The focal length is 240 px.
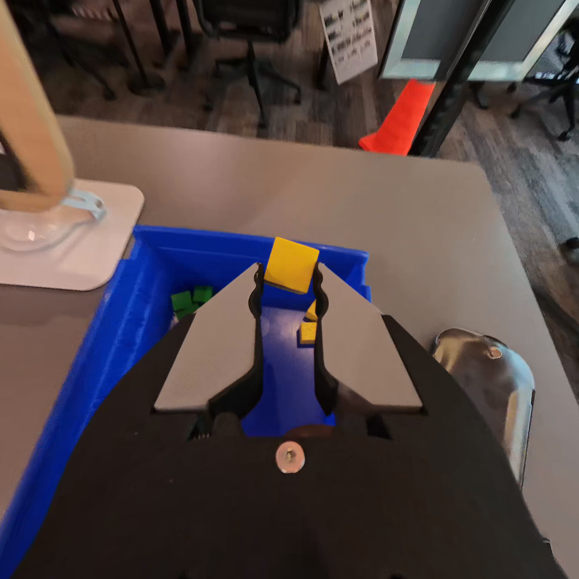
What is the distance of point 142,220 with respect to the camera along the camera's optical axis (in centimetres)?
33.8

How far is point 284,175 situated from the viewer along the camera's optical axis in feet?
1.303

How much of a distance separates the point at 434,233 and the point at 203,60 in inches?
95.17

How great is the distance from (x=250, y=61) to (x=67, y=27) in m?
1.643

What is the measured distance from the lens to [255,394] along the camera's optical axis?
7.4cm

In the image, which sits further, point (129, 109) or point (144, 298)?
point (129, 109)

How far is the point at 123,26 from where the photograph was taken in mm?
1403

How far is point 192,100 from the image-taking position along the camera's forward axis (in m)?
1.667

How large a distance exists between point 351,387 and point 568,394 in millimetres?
392

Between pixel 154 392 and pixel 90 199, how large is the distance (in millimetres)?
345

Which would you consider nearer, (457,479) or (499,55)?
(457,479)

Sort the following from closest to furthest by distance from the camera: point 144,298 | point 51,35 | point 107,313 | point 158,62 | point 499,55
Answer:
1. point 107,313
2. point 144,298
3. point 499,55
4. point 51,35
5. point 158,62

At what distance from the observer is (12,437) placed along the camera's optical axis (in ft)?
0.744

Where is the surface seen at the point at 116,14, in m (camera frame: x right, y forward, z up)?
(-1.442, 2.035, 2.286)

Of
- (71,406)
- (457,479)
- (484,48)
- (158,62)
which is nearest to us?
(457,479)

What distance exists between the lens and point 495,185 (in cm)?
155.7

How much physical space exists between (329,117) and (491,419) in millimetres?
2007

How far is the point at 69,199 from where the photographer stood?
28.0 cm

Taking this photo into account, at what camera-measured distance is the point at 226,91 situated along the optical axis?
5.727 feet

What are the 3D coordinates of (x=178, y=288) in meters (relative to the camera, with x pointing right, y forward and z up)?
(-0.130, 0.286, 0.001)

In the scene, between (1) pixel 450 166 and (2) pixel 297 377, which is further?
(1) pixel 450 166

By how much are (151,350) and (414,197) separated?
0.441 m

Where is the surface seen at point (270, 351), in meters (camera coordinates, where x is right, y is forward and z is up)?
(-0.022, 0.279, -0.070)
